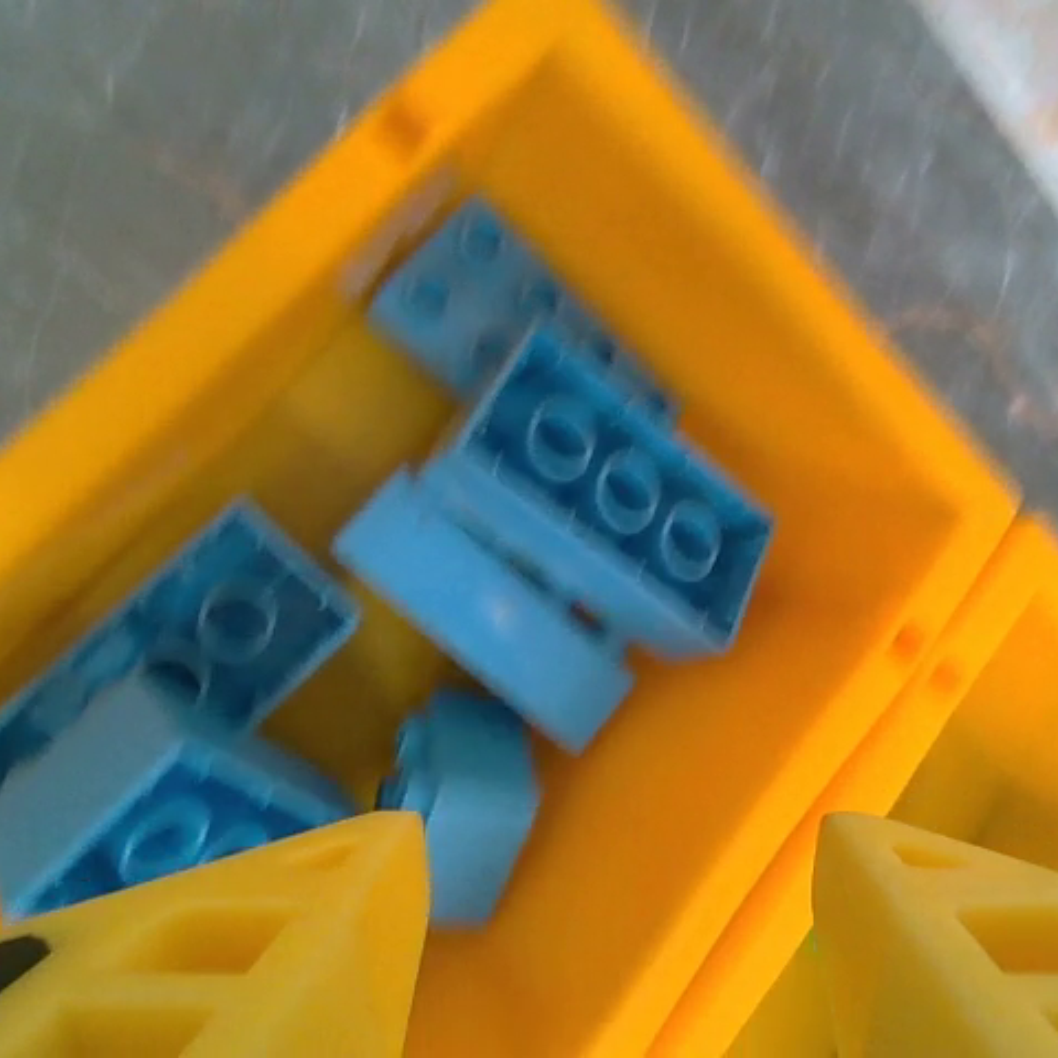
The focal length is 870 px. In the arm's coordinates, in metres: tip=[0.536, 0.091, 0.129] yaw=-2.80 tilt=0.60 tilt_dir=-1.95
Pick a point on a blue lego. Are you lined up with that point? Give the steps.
Blue lego: pixel (239, 616)
Spot straight below the gripper: (446, 700)
Gap right in the picture ≈ -0.039 m
Gap up in the picture ≈ 0.019 m
Picture right, in the arm's axes = (cos(yaw), sin(yaw)) = (cos(-2.80), sin(-2.80)) = (-0.942, -0.335)
Picture up, in the arm's axes = (-sin(yaw), cos(yaw)) = (0.335, -0.942)
Move = gap right × picture right + gap up × picture up = -0.039 × (-0.942, -0.335) + 0.019 × (0.335, -0.942) = (0.043, -0.005) m
Goal = tip + move = (0.536, 0.091) + (0.043, -0.005) = (0.579, 0.086) m
Length of the move = √(0.043² + (-0.005)²) = 0.043 m
Lined up (within 0.02 m)? 0.043 ≥ 0.02, so no
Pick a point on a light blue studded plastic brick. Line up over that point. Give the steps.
Light blue studded plastic brick: pixel (474, 605)
Spot straight below the gripper: (446, 700)
Gap right in the picture ≈ 0.003 m
Gap up in the picture ≈ 0.020 m
Picture right, in the arm's axes = (cos(yaw), sin(yaw)) = (cos(-2.80), sin(-2.80)) = (-0.942, -0.335)
Picture up, in the arm's axes = (-sin(yaw), cos(yaw)) = (0.335, -0.942)
Move = gap right × picture right + gap up × picture up = 0.003 × (-0.942, -0.335) + 0.020 × (0.335, -0.942) = (0.004, -0.020) m
Goal = tip + move = (0.536, 0.091) + (0.004, -0.020) = (0.540, 0.071) m
Length of the move = √(0.004² + (-0.020)²) = 0.02040 m
Already lined up (within 0.02 m)? 0.02040 ≥ 0.02, so no
